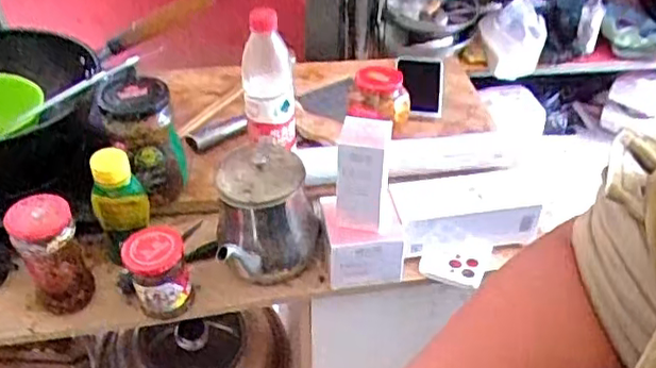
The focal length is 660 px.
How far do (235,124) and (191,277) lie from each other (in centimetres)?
38.8

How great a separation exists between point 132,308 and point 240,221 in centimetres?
18.7

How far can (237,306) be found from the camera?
0.825 m

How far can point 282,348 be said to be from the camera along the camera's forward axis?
4.214 feet

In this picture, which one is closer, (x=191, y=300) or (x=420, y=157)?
(x=191, y=300)

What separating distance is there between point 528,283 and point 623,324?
0.057 metres

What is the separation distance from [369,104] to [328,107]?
0.105 meters

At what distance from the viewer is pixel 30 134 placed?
0.911 meters

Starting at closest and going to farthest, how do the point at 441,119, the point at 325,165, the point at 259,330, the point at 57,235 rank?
the point at 57,235
the point at 325,165
the point at 441,119
the point at 259,330

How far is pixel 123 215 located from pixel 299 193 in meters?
0.227

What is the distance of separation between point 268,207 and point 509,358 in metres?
0.504

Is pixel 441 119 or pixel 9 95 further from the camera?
pixel 441 119

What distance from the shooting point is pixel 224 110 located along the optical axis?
1281mm

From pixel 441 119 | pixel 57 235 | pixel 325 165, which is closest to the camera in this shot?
pixel 57 235

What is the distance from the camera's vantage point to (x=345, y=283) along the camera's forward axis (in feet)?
2.703

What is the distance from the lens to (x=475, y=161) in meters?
0.963

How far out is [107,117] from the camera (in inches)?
33.66

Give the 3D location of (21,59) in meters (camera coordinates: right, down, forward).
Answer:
(-0.515, -0.210, 1.115)

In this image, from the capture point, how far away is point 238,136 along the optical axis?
1.153 m

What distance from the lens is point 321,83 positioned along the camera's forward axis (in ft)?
4.394

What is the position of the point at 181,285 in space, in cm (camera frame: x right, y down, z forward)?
(-17.5, 12.1, 78.7)

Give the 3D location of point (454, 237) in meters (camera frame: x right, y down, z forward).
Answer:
(0.165, 0.070, 0.871)

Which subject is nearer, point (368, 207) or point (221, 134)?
point (368, 207)
